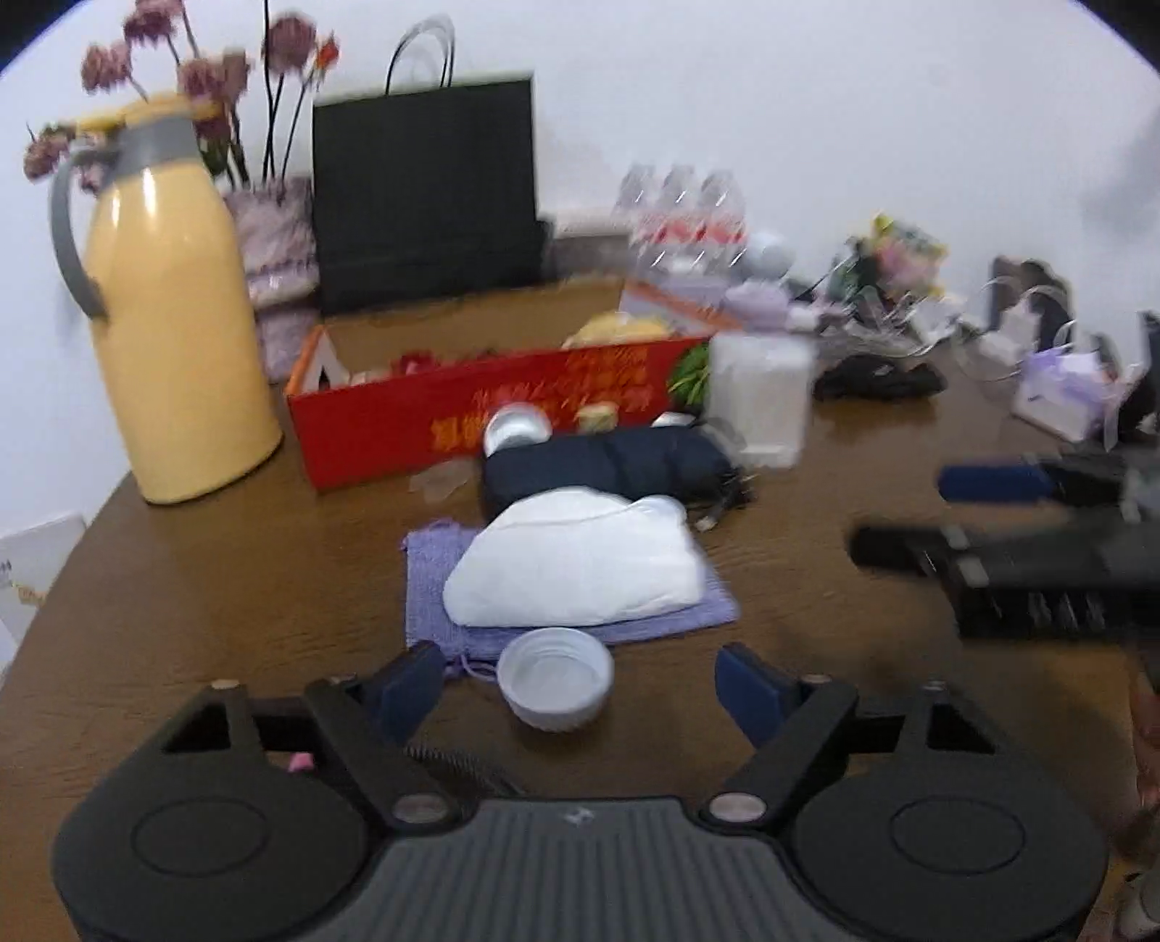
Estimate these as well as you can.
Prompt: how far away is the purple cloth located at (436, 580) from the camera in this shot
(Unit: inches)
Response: approx. 9.3 in

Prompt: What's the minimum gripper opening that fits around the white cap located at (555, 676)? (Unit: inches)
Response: approx. 1.6 in

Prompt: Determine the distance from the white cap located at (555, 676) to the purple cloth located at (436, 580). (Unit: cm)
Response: approx. 7.8 cm

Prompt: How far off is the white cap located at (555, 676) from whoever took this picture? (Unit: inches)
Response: approx. 7.5 in

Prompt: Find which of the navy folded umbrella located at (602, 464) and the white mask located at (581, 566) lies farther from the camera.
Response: the navy folded umbrella

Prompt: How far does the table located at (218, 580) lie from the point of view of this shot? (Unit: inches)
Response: approx. 10.1 in

